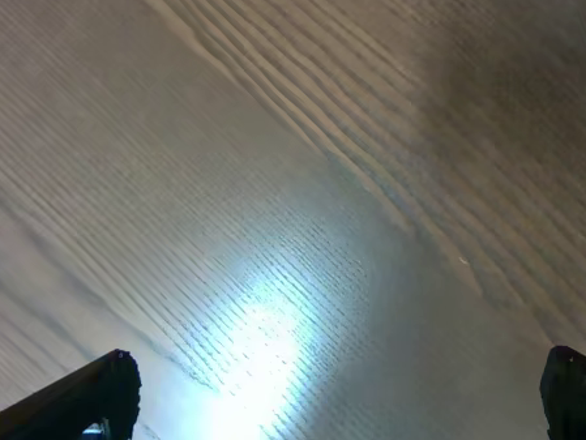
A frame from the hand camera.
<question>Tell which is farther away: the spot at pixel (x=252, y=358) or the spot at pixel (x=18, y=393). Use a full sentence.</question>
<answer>In this photo, of the spot at pixel (x=252, y=358) and the spot at pixel (x=18, y=393), the more distant one is the spot at pixel (x=18, y=393).</answer>
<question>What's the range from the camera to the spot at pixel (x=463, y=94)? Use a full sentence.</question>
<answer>Seen from the camera, the spot at pixel (x=463, y=94) lies at a depth of 0.263 m.</answer>
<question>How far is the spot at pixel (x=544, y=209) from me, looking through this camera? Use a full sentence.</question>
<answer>The camera is separated from the spot at pixel (x=544, y=209) by 0.257 m.</answer>
